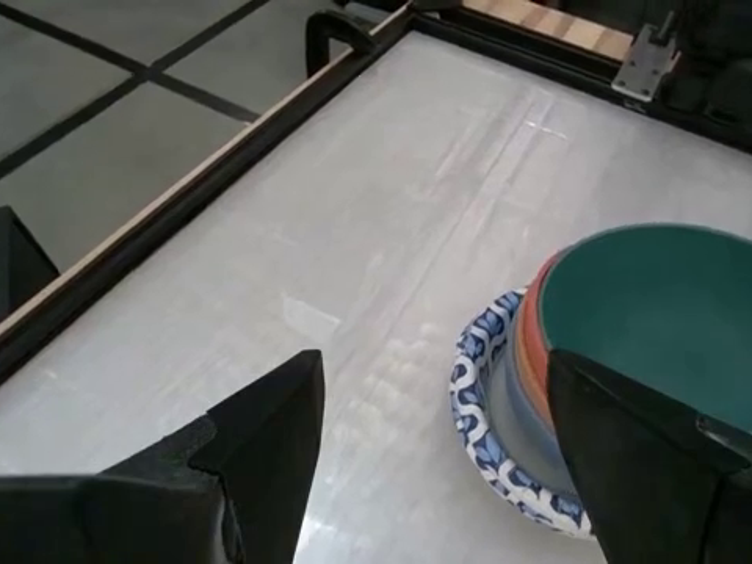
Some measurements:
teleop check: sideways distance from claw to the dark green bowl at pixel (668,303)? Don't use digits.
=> Eighteen centimetres to the right.
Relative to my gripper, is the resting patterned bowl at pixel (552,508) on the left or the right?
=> Right.
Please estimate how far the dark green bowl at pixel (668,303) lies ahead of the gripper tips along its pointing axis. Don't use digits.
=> Twenty-three centimetres.
